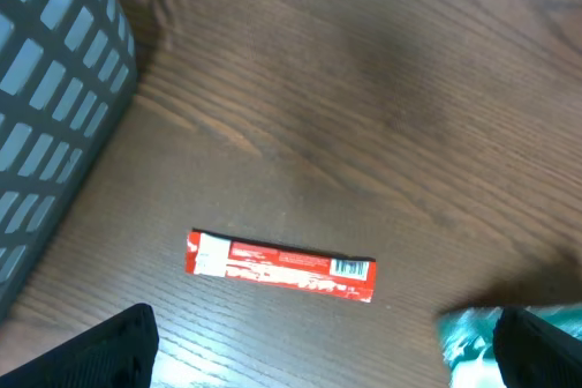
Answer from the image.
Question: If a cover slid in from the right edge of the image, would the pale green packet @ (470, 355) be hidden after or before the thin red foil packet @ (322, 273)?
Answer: before

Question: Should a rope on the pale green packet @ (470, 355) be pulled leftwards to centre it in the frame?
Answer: yes

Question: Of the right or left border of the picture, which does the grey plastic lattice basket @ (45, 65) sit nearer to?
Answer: left

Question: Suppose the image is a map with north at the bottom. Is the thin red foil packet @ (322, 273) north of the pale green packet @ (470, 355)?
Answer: no

